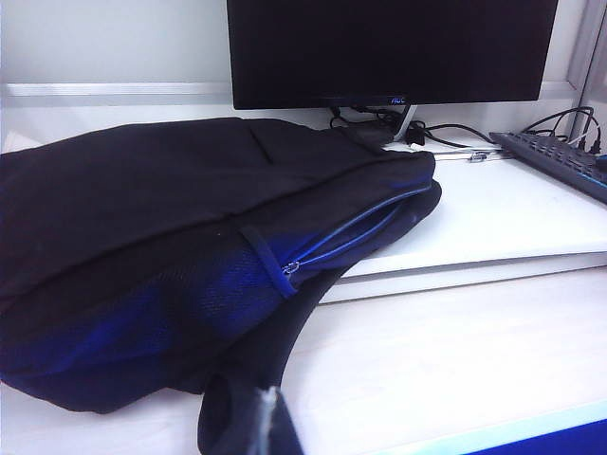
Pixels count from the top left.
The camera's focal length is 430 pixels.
Out of the spot at (465, 129) and the spot at (271, 75), which is closer in?
The spot at (271, 75).
Out of the spot at (56, 94) and the spot at (439, 223), which is closer in?
The spot at (439, 223).
Out of the spot at (123, 26) and the spot at (312, 257), which is closer in?
The spot at (312, 257).
how far away is the spot at (56, 94) from the spot at (136, 239)
(in millimeters) Roughly is fine.
532 millimetres.
Quick sanity check: the spot at (136, 239) more than 500 millimetres out from the camera? True or false?
False.
In the actual world, the spot at (439, 223) is how far from the spot at (123, 26)? (in millimeters) Roughly is fine.
574 millimetres.
Tell me the distance between the spot at (271, 75) and the spot at (465, 129). (in millimeters) Roughly is fine.
424 millimetres.
